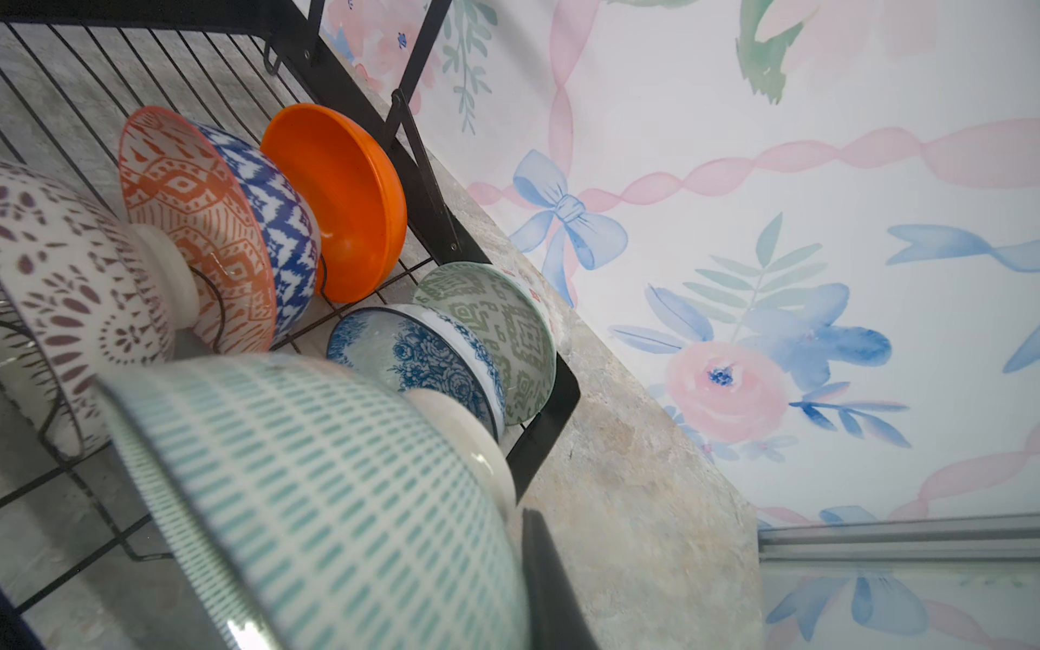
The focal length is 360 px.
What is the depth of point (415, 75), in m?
0.253
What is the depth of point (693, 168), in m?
0.328
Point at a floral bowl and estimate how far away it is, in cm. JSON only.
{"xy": [406, 346], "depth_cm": 24.5}
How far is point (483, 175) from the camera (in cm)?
41.9
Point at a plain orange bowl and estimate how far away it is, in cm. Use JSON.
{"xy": [333, 163], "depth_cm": 23.3}
